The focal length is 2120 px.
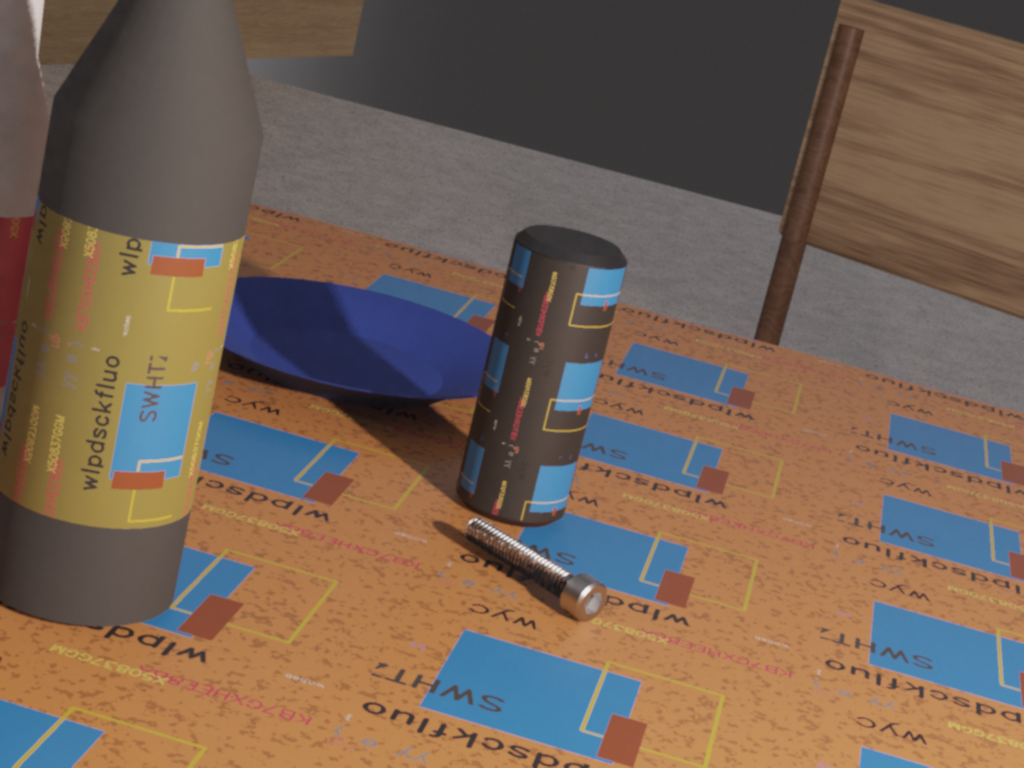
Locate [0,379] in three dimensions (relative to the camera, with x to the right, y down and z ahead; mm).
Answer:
(-213, -2, 885)

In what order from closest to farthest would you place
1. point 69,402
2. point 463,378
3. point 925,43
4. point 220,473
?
point 69,402 → point 220,473 → point 463,378 → point 925,43

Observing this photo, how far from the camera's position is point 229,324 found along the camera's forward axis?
115.0 centimetres

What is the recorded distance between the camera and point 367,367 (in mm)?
1152

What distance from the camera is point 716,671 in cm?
88.3

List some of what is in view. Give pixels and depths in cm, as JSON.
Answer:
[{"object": "bolt", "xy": [541, 570], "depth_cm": 91.3}]

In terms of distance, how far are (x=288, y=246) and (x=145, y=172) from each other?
2.084ft

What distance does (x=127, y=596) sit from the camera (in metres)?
0.790

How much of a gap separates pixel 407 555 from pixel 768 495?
0.856 ft

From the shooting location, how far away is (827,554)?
104.9 cm

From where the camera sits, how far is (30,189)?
86.1 centimetres

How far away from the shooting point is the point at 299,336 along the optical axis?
3.863 ft

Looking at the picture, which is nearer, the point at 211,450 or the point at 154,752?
the point at 154,752

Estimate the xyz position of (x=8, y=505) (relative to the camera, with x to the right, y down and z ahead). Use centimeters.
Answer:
(-18.6, 4.5, 78.2)

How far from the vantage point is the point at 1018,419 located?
1.372 m

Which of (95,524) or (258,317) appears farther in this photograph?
(258,317)

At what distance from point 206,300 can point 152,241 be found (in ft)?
0.109

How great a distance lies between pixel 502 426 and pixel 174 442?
22.9cm
